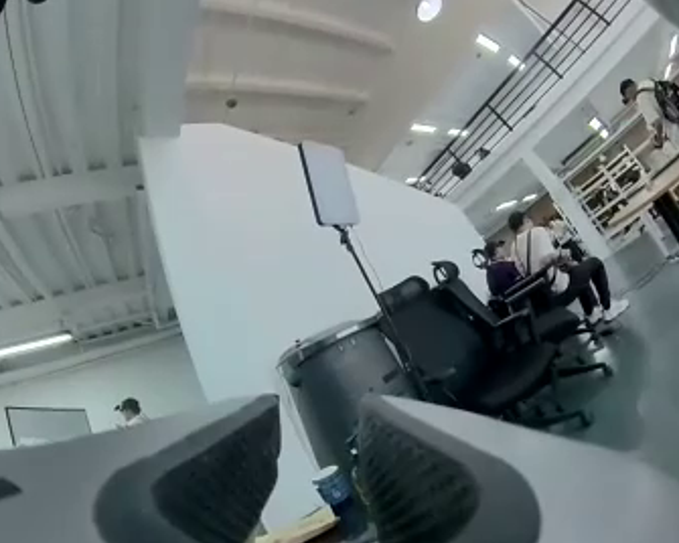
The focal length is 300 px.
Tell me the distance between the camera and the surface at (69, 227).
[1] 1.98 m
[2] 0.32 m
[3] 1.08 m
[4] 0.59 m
1
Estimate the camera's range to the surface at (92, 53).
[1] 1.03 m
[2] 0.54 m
1
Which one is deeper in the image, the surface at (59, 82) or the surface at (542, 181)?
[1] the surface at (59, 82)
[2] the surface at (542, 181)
2
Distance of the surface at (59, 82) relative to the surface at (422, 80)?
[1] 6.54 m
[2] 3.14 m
1
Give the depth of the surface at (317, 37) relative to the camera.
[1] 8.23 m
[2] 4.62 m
2
